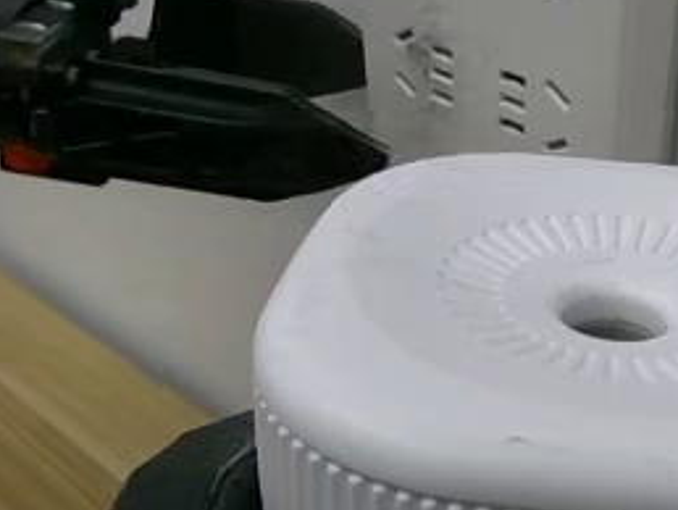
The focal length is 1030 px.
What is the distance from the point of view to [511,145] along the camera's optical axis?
264mm

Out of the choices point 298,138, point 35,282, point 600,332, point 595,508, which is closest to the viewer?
point 595,508

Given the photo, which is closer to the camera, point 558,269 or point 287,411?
point 287,411

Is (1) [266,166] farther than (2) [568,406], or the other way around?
(1) [266,166]

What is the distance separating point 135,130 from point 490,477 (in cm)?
21.0

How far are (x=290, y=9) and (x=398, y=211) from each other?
0.782ft

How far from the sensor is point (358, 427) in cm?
6.7

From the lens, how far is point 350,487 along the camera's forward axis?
2.64 inches

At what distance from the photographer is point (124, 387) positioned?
565mm

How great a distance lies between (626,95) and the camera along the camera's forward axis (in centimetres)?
23.2

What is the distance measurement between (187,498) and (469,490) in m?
0.025

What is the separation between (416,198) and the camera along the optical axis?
0.101m

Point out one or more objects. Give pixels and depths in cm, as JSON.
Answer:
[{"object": "mosquito repellent heater", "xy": [618, 482], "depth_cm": 6.2}]

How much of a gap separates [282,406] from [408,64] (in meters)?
0.221

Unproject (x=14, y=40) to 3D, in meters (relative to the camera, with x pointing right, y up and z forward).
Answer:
(-0.076, 0.051, 0.264)

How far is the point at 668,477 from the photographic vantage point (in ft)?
0.201

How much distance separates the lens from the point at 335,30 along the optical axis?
32.6cm

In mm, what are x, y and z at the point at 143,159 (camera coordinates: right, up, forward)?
(-47, 23, 264)
